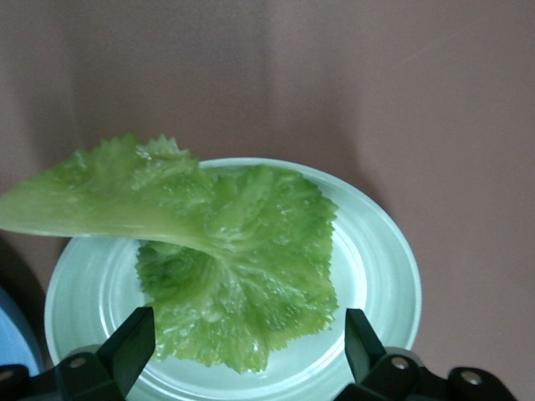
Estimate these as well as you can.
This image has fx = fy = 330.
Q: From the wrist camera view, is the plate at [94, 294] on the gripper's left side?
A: Yes
